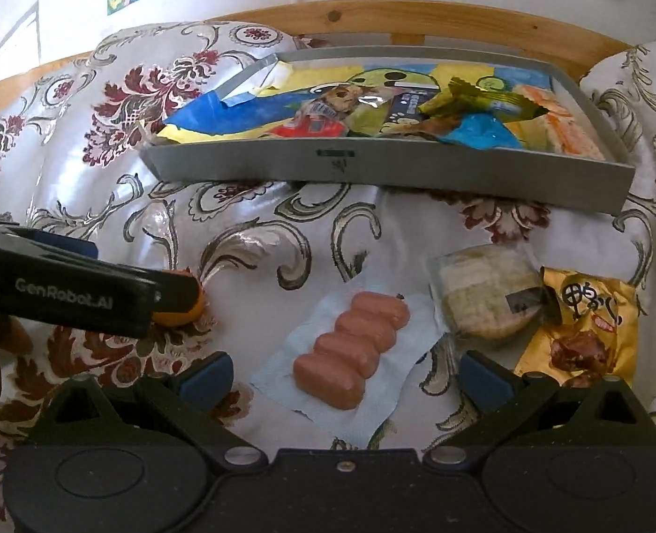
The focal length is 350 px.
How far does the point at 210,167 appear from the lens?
242 millimetres

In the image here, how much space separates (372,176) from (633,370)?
0.181 meters

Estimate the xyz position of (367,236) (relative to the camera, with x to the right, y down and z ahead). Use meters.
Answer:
(0.022, -0.017, 0.199)

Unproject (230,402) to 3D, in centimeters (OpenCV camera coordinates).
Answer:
(-4.3, 5.9, 14.1)

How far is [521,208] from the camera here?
0.186 m

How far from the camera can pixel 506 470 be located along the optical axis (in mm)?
46

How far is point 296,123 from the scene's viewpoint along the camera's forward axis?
0.235 meters

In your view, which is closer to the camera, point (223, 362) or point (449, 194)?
point (223, 362)

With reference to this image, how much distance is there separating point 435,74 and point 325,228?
0.859 feet

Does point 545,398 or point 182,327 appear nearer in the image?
point 545,398

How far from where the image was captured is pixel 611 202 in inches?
6.16

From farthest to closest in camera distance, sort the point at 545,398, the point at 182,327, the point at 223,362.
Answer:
the point at 182,327, the point at 223,362, the point at 545,398

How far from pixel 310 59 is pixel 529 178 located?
1.104 feet

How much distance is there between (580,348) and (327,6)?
1.705 ft

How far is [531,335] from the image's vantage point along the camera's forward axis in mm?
136

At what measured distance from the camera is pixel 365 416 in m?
0.127

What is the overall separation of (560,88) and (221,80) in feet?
1.196

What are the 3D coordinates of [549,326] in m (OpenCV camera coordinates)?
(0.097, 0.026, 0.130)

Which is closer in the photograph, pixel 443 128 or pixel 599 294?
pixel 599 294

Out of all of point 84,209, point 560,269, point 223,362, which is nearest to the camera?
point 223,362

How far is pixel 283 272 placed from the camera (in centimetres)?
20.1

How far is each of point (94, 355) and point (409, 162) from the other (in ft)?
0.700

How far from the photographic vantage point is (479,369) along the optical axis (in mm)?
105
